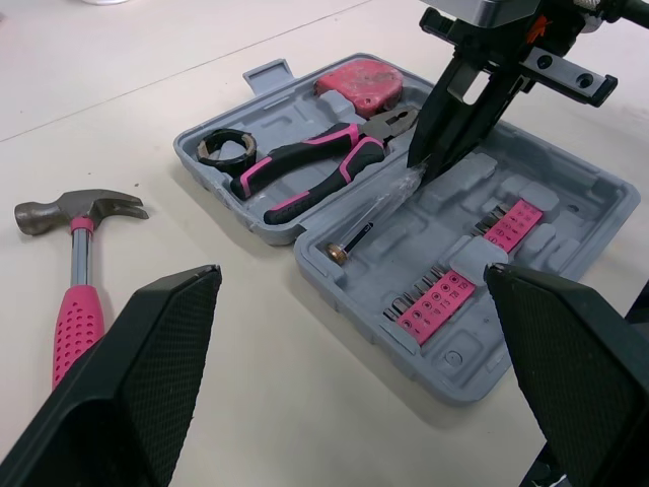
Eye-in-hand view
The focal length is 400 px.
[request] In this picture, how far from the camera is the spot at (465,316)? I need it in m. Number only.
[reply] 0.201
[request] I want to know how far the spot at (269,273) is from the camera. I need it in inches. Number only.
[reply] 9.1
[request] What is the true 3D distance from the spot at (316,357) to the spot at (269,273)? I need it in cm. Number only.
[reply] 5.8
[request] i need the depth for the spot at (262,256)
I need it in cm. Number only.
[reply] 23.9
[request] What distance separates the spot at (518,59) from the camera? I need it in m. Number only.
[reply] 0.188
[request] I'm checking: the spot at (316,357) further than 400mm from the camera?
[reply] no
